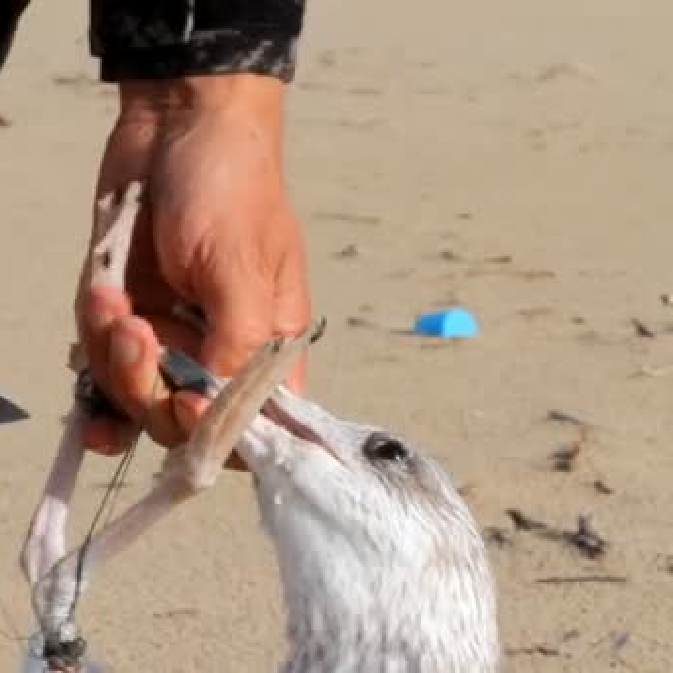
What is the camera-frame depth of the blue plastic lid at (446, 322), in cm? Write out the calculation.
Opposite edges: (412, 325), (478, 322)
Real span parallel to the image plane ≈ 16.7 cm
Apparent span = √((478 − 412)² + (325 − 322)²) = 66 px
Focal length ≈ 2420 px
Depth = focal length × real span / apparent span = 2420 × 16.7 / 66 = 612.3 cm
